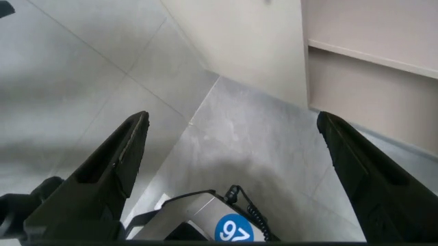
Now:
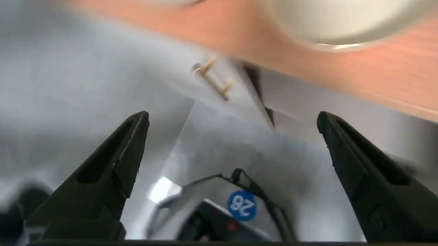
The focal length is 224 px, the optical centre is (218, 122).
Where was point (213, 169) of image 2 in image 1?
[208, 187]
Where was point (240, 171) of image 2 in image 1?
[238, 189]
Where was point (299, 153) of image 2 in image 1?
[317, 180]
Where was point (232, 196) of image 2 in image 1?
[223, 221]
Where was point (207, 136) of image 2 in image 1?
[207, 147]
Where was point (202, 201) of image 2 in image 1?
[185, 223]
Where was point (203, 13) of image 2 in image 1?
out of view
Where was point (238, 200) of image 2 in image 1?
[230, 228]
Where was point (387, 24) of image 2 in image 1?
out of view
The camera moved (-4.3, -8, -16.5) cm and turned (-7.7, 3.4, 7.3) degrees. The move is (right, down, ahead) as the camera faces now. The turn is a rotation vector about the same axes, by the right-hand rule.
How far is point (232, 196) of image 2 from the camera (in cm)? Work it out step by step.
Same point in image 1: (223, 221)
Lens distortion: small
With the camera's turn undone = (223, 221) rotated by (7.7, -3.4, -7.3) degrees = (220, 186)
Disparity in x = 220 − 232 = -12 px
Pixels from centre = 220 − 218 = 2 px
Depth = (focal length × move right − pixels from centre × move ahead) / disparity = (224 × (-4.3) − 2 × (-16.5)) / (-12) = (-963.2 − (-33)) / (-12) = -930.2 / (-12) = 77.5 cm
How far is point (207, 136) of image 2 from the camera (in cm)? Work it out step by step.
Same point in image 1: (207, 147)
Lens distortion: small
With the camera's turn undone = (207, 147) rotated by (7.7, -3.4, -7.3) degrees = (195, 119)
Disparity in y = 119 − 136 = -17 px
Pixels from centre = 119 − 122 = -3 px
Depth = (focal length × move down − pixels from centre × move ahead) / disparity = (224 × (-8) − (-3) × (-16.5)) / (-17) = (-1792 − 49.5) / (-17) = -1841.5 / (-17) = 108.3 cm
